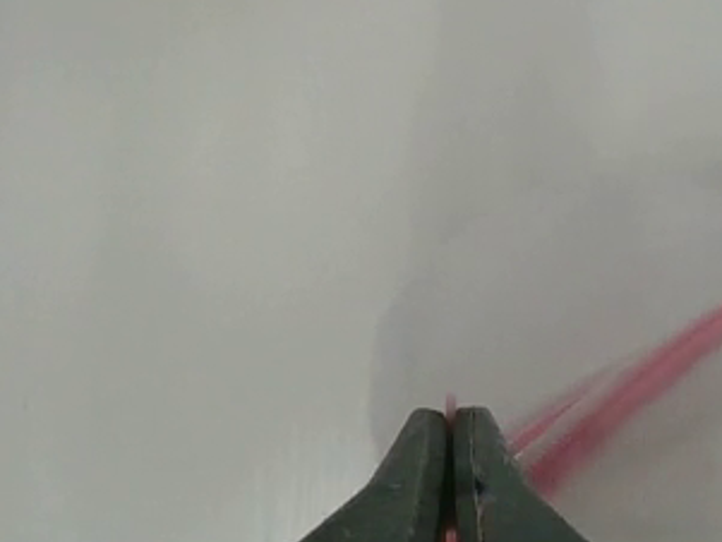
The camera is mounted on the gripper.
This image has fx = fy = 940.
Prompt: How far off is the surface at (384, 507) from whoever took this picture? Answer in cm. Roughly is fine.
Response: 10

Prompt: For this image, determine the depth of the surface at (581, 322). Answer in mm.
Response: 379

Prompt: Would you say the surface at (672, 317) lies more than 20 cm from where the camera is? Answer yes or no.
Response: Yes

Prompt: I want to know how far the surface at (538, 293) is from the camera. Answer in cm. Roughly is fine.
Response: 39

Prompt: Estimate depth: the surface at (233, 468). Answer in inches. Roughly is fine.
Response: 17

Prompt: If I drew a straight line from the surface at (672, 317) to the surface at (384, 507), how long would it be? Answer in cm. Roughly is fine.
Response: 29

